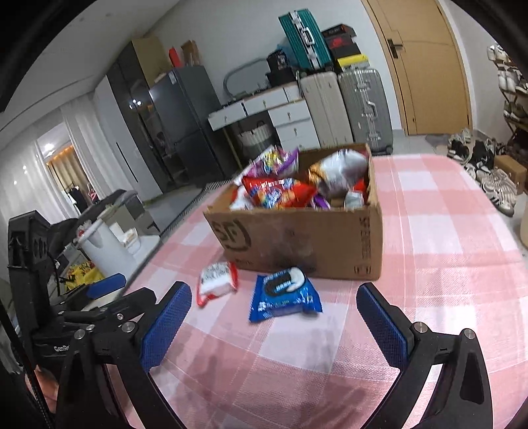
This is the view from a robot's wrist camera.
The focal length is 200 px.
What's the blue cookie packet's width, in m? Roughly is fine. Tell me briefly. Around 0.06 m across.
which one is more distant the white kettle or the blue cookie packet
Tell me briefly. My answer is the white kettle.
